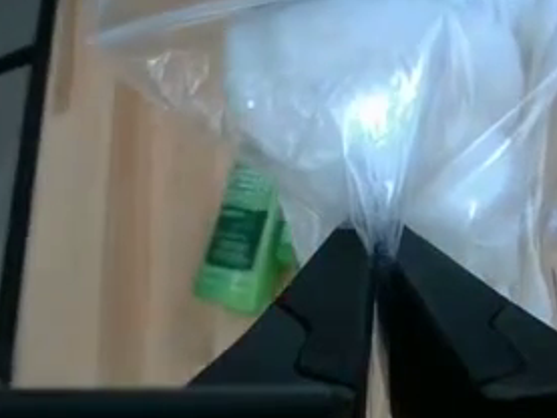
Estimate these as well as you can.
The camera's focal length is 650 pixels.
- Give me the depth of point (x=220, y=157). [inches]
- 14.1 in
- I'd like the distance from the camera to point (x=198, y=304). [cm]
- 33.9 cm
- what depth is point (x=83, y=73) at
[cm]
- 44.1 cm
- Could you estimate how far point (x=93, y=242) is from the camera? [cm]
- 39.0 cm
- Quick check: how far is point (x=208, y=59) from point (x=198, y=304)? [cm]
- 22.9 cm
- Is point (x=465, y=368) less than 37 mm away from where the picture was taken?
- No
